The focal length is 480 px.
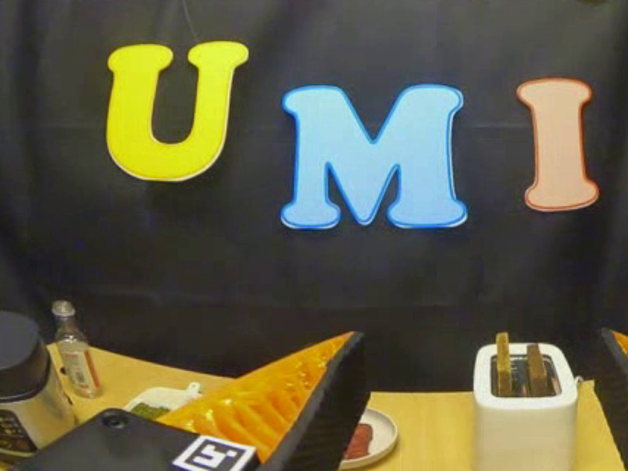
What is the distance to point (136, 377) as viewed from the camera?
889mm

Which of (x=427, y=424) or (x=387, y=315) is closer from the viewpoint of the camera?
(x=427, y=424)

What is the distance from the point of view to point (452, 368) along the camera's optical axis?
36.22 inches

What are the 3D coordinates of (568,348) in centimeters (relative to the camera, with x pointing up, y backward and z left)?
(-29.6, -87.7, -50.7)

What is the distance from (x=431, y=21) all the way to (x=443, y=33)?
1.59 inches

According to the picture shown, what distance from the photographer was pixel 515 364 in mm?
540

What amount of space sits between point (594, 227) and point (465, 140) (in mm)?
341

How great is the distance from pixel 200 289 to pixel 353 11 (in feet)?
2.393

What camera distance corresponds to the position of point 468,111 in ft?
2.831

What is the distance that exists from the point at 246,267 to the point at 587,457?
2.332 ft

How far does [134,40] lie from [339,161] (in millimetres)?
581

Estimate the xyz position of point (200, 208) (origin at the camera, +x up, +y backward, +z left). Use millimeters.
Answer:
(52, -958, 236)

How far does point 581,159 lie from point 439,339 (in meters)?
0.511

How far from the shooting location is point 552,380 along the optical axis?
50.5 cm

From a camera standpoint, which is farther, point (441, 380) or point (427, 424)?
point (441, 380)

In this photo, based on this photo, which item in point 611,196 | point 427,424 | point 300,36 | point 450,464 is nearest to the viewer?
point 450,464

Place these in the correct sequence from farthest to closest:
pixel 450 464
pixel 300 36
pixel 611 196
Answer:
pixel 300 36
pixel 611 196
pixel 450 464

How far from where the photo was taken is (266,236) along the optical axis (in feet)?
3.111

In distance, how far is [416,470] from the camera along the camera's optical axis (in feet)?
1.868

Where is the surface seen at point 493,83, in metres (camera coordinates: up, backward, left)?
(0.346, -0.850, -0.353)

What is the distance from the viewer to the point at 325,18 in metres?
0.901

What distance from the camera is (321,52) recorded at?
907 millimetres

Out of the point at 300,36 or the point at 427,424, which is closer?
the point at 427,424
